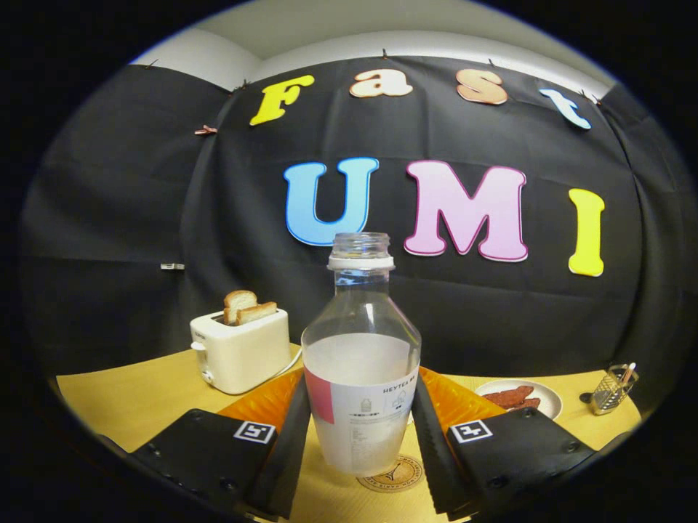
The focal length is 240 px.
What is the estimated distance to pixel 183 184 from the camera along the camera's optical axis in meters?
0.939

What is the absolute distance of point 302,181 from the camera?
2.464 feet

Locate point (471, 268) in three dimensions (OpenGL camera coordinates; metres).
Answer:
(0.314, -0.018, -0.556)

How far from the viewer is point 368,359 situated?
93 millimetres

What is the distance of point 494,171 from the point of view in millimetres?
525

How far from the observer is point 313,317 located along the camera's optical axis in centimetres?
73.6

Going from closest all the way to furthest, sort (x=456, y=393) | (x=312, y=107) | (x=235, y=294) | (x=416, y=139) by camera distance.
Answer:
(x=456, y=393) < (x=235, y=294) < (x=416, y=139) < (x=312, y=107)

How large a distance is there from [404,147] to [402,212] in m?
0.237

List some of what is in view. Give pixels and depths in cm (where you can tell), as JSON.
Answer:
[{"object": "clear plastic bottle", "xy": [360, 363]}, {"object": "orange ribbed mat", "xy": [468, 398], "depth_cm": 8.7}, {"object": "pale round plate", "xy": [548, 396]}, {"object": "cream two-slot toaster", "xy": [241, 351], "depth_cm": 39.4}, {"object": "pale wooden table", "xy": [134, 399]}, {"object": "round tan coaster", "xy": [395, 476]}]

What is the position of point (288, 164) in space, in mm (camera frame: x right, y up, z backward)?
(-223, 402, -778)

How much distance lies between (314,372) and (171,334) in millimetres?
1234

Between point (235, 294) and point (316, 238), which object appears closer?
point (235, 294)

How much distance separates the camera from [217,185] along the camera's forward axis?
941 millimetres

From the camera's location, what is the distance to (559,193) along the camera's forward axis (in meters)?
0.447

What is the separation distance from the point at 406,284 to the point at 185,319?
3.557 feet

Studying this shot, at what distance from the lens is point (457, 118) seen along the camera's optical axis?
558 millimetres

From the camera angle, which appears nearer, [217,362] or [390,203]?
[217,362]

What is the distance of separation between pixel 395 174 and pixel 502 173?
12.28 inches
